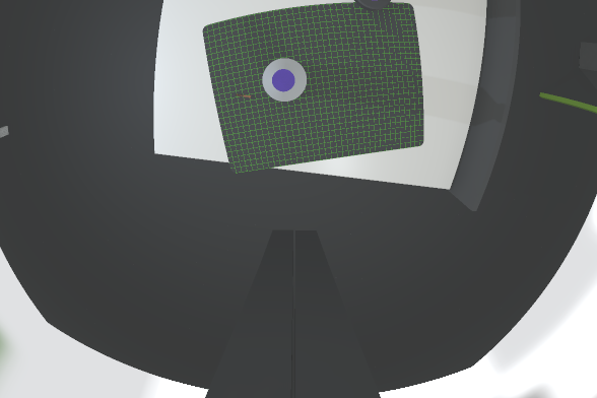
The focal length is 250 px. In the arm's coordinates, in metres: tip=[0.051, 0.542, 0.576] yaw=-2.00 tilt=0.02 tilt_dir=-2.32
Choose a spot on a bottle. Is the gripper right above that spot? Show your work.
Bottle: pixel (284, 79)
Spot straight below the gripper: (290, 99)
Gap right in the picture ≈ -0.007 m
Gap up in the picture ≈ 0.045 m
Picture right, in the arm's axes = (cos(yaw), sin(yaw)) = (cos(-2.00), sin(-2.00)) = (-0.416, -0.909)
Picture up, in the arm's axes = (-sin(yaw), cos(yaw)) = (0.909, -0.416)
Move = gap right × picture right + gap up × picture up = -0.007 × (-0.416, -0.909) + 0.045 × (0.909, -0.416) = (0.044, -0.012) m
Target = tip + move = (0.051, 0.542) + (0.044, -0.012) = (0.095, 0.530) m
Distance to move = √(0.044² + (-0.012)²) = 0.046 m
Lined up (within 0.02 m)? 0.046 ≥ 0.02, so no
